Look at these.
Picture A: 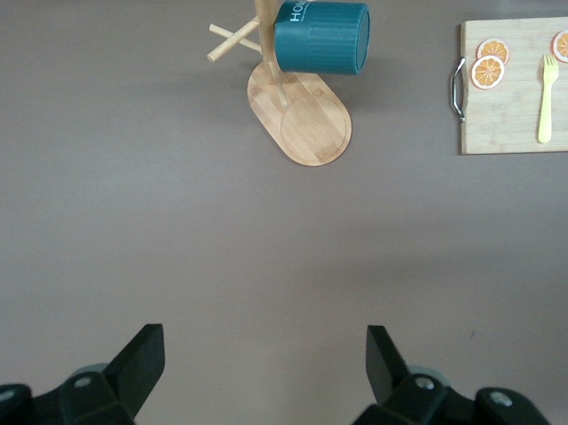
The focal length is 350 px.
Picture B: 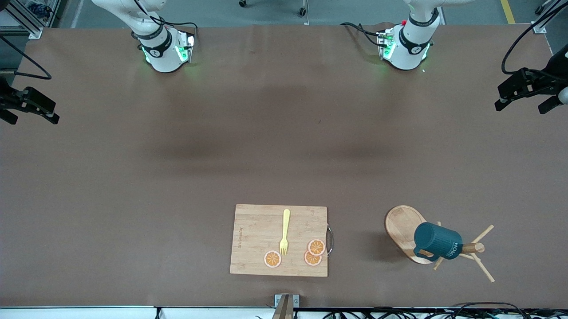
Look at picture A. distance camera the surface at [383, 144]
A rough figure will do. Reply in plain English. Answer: It's roughly 64 cm from the lens.
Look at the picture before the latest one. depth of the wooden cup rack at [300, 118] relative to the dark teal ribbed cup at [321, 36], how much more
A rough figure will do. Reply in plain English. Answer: Roughly 24 cm.
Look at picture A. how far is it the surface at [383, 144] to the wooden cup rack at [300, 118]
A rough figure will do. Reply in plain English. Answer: Roughly 16 cm in a straight line.
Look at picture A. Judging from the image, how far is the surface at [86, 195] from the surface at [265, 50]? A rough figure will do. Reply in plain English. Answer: Looks like 43 cm.
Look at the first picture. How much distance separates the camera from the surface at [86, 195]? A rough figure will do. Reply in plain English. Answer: Roughly 64 cm from the viewpoint.
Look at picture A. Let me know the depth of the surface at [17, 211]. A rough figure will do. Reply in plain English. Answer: It's 63 cm away.
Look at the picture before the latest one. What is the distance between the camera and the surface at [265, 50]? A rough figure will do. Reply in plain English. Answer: Approximately 47 cm.
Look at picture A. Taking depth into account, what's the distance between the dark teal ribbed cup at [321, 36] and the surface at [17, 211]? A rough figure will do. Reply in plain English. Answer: Looks like 63 cm.
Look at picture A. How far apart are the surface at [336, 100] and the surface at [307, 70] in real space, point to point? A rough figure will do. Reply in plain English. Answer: Roughly 20 cm in a straight line.
